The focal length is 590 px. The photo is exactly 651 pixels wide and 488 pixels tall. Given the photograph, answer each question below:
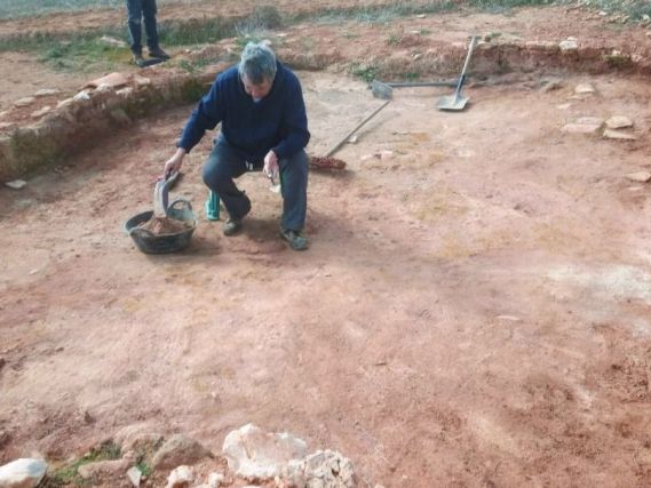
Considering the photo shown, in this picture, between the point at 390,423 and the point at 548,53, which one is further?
the point at 548,53

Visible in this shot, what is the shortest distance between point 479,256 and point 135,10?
5.89 metres

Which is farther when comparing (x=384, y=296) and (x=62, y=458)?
(x=384, y=296)

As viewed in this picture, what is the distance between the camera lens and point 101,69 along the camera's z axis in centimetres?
760

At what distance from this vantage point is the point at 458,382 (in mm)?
2884

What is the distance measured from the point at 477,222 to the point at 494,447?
2.15 metres

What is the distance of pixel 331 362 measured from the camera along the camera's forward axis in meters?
3.03

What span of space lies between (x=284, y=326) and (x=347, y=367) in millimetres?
479

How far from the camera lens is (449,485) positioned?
2369 mm

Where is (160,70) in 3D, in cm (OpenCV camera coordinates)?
(-193, -203, 685)

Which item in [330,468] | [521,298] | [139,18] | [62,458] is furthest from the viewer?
[139,18]

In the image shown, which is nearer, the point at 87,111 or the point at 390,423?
the point at 390,423

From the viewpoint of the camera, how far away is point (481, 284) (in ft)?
12.0

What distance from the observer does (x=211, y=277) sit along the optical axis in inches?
150

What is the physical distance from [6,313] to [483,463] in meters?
2.74

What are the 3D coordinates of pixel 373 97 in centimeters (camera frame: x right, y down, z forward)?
(57, -174, 705)

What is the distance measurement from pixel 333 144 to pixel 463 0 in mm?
5240

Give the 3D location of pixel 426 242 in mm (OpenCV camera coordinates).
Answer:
(708, -8, 4193)

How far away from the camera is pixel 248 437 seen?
7.24 ft

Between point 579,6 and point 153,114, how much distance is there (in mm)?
6539

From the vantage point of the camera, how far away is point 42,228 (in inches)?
174

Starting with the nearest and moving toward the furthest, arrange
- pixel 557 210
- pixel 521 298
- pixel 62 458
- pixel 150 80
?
pixel 62 458
pixel 521 298
pixel 557 210
pixel 150 80

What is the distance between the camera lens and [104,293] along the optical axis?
3.64 metres
